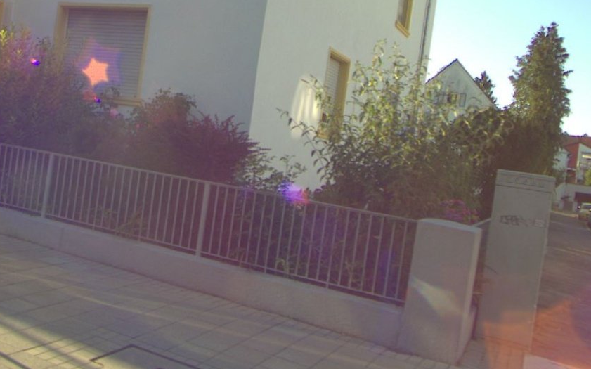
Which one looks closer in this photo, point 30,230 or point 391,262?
point 391,262

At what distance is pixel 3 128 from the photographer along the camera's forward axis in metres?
8.24

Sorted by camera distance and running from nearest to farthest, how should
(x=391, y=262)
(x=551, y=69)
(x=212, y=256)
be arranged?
(x=391, y=262) → (x=212, y=256) → (x=551, y=69)

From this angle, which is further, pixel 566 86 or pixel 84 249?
pixel 566 86

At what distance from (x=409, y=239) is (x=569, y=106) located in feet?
187

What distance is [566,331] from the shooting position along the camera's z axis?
360 inches

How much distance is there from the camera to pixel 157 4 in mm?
10634

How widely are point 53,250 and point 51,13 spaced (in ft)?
17.9

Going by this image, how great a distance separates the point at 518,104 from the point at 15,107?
55185 mm

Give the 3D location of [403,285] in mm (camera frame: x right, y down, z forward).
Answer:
(993, 930, 7054)

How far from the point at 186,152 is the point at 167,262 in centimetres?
119

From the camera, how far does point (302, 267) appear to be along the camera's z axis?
23.0ft

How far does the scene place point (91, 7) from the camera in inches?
437

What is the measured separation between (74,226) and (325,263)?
300 cm

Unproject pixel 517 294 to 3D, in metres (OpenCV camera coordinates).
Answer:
(2.10, 1.02, 7.40)

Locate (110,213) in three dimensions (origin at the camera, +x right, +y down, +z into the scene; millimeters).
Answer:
(-2160, 331, 7924)

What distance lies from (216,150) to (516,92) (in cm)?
5691

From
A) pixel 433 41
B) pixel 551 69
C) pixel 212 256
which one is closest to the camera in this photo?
pixel 212 256

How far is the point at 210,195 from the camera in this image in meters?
7.21

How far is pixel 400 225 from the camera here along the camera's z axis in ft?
21.4

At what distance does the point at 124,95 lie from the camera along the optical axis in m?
11.1

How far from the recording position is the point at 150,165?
7.60 metres
